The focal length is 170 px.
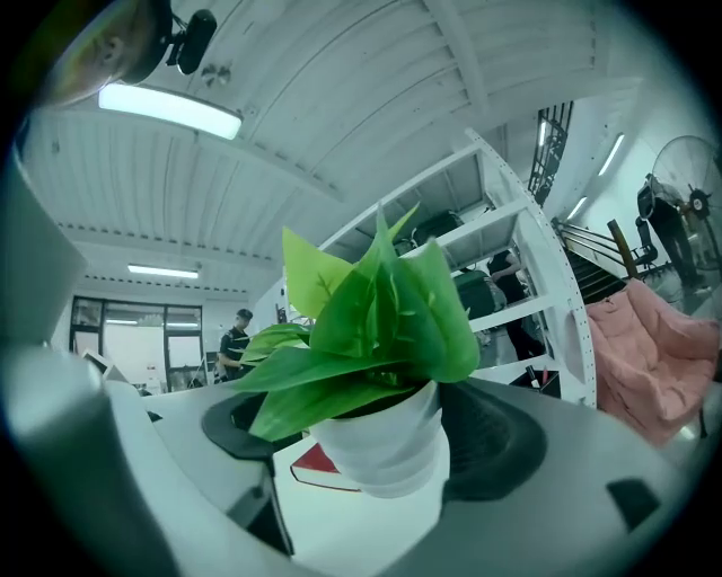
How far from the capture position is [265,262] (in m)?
3.108

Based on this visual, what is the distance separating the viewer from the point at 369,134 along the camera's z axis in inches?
55.96

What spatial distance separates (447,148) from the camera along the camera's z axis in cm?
162.0

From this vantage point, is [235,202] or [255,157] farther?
[235,202]

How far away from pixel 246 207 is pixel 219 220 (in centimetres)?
48.5

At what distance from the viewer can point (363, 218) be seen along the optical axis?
3.762 ft

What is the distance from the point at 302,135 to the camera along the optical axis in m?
1.281

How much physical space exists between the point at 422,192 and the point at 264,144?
1584mm

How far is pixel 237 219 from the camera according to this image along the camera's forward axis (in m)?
1.987

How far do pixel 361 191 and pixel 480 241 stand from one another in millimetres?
1784

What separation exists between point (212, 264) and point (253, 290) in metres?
1.663

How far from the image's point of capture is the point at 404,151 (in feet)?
5.450

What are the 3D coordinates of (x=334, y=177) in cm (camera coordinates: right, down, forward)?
(-37.2, -136.6, 186.1)

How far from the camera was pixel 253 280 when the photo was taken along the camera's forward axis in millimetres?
3800

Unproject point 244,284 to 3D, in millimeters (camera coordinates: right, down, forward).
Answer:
(-3128, -107, 3896)

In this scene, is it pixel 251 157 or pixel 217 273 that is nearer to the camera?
pixel 251 157

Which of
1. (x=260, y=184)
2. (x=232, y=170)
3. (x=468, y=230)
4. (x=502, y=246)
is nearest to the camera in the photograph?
(x=468, y=230)
